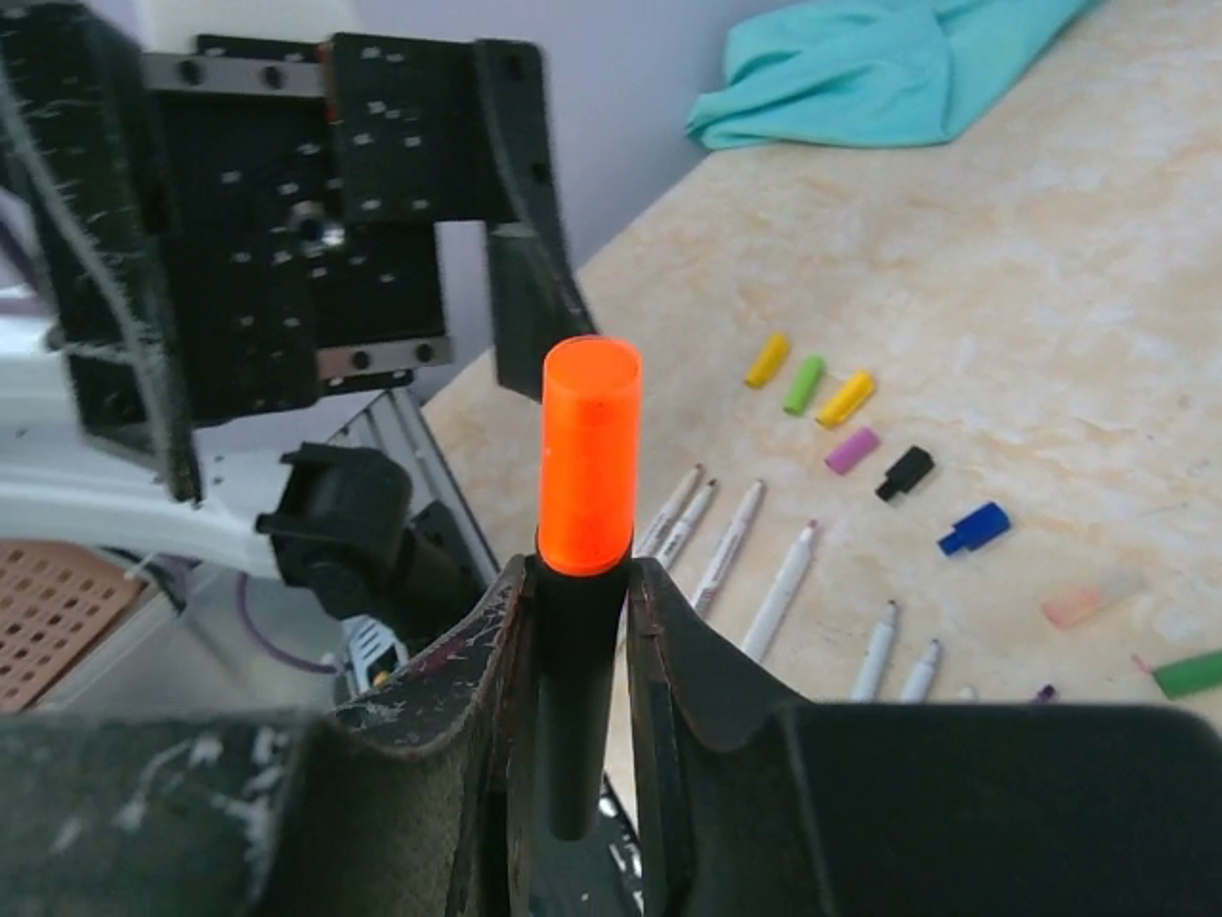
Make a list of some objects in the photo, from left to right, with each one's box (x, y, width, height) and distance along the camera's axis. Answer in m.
1. brown plastic basket: [0, 541, 141, 172]; 0.728 m
2. white marker: [634, 464, 71, 92]; 0.471 m
3. white marker: [655, 478, 63, 91]; 0.457 m
4. teal cloth: [687, 0, 415, 149]; 0.608 m
5. white marker: [691, 480, 75, 139]; 0.432 m
6. white marker: [741, 520, 76, 143]; 0.403 m
7. yellow marker cap: [745, 332, 45, 56]; 0.501 m
8. green marker: [783, 355, 42, 61]; 0.470 m
9. yellow marker cap: [815, 371, 59, 57]; 0.447 m
10. purple marker cap: [825, 428, 55, 48]; 0.426 m
11. white marker: [850, 602, 47, 99]; 0.349 m
12. black marker cap: [876, 447, 60, 54]; 0.397 m
13. blue marker cap: [938, 502, 74, 54]; 0.360 m
14. green marker: [1151, 651, 71, 48]; 0.287 m

